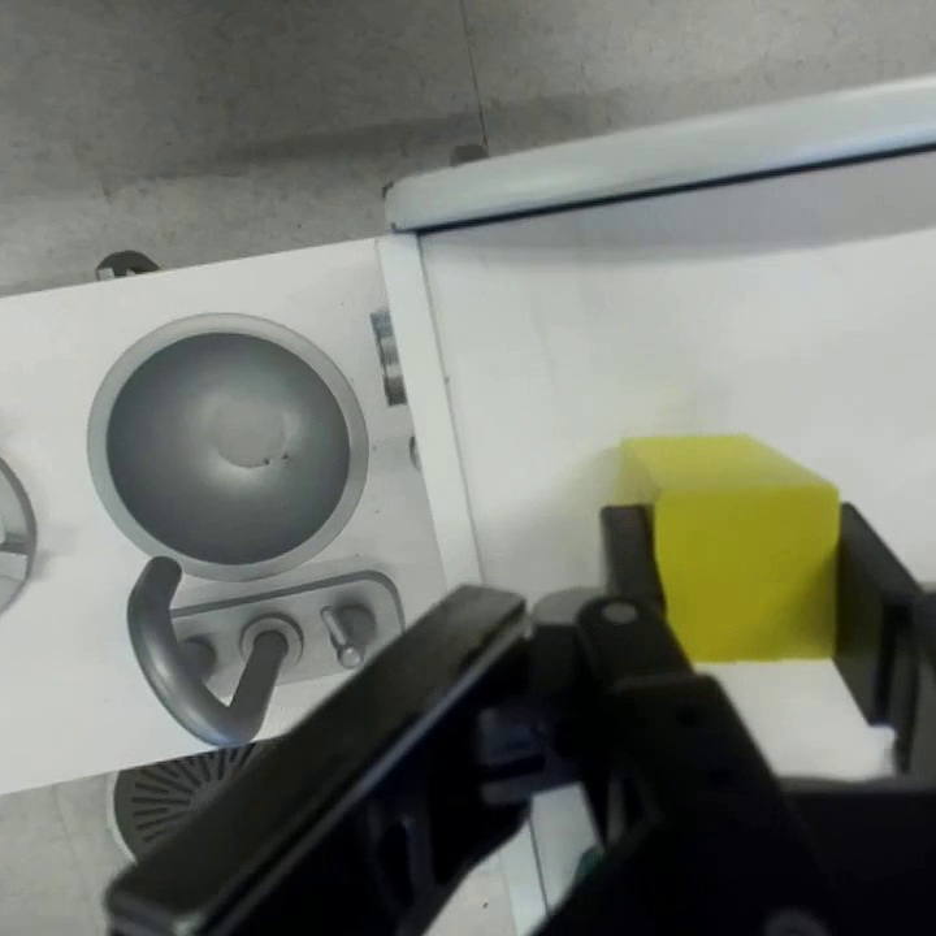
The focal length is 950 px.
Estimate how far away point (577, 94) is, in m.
1.030
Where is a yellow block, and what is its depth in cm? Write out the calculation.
Pixel: (742, 505)
Endpoints: (654, 550), (837, 546)
Span in the image = √((837 − 654)² + (550 − 546)²) = 183 px
Real span ≈ 3.0 cm
Distance from the camera = focal length × real span ÷ span in the image = 950 × 3.0 ÷ 183 = 15.6 cm
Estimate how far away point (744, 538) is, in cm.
15.7
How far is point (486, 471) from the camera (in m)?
0.217
